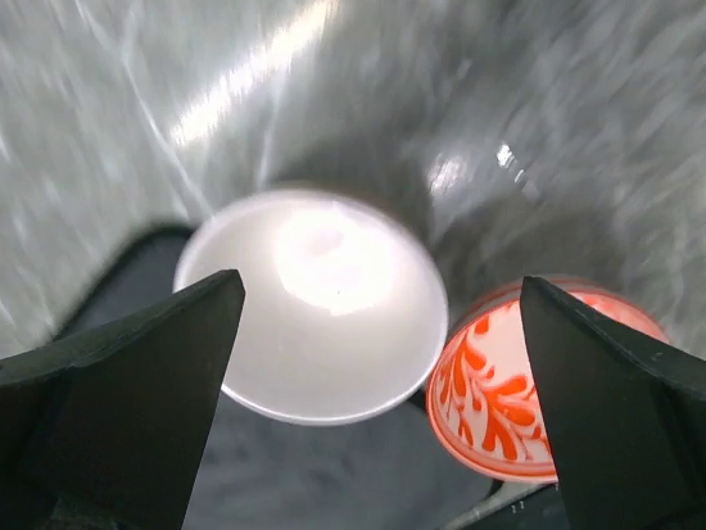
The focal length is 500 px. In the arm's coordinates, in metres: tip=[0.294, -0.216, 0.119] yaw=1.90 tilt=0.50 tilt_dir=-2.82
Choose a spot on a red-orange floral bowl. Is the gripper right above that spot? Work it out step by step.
Red-orange floral bowl: at (483, 401)
Where the gripper would land: (385, 223)
Offset right in the image ≈ 0.051 m
Offset up in the image ≈ -0.119 m
Image right, in the arm's axes = (cos(yaw), sin(yaw)) = (cos(1.90), sin(1.90)) = (-0.323, 0.946)
Image up, in the arm's axes = (-sin(yaw), cos(yaw)) = (-0.946, -0.323)
Move = offset right × image right + offset up × image up = 0.051 × (-0.323, 0.946) + (-0.119) × (-0.946, -0.323) = (0.096, 0.087) m
New position = tip + move = (0.294, -0.216) + (0.096, 0.087) = (0.390, -0.129) m
Distance to move = √(0.096² + 0.087²) = 0.130 m
Lined up (within 0.02 m)? 0.130 ≥ 0.02, so no
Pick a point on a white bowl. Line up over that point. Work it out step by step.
White bowl: at (343, 327)
Where the gripper would land: (385, 223)
Offset right in the image ≈ -0.025 m
Offset up in the image ≈ -0.078 m
Image right, in the arm's axes = (cos(yaw), sin(yaw)) = (cos(1.90), sin(1.90)) = (-0.323, 0.946)
Image up, in the arm's axes = (-sin(yaw), cos(yaw)) = (-0.946, -0.323)
Move = offset right × image right + offset up × image up = -0.025 × (-0.323, 0.946) + (-0.078) × (-0.946, -0.323) = (0.082, 0.002) m
New position = tip + move = (0.294, -0.216) + (0.082, 0.002) = (0.376, -0.214) m
Distance to move = √(0.082² + 0.002²) = 0.082 m
Lined up to begin with (within 0.02 m)? 0.082 ≥ 0.02, so no
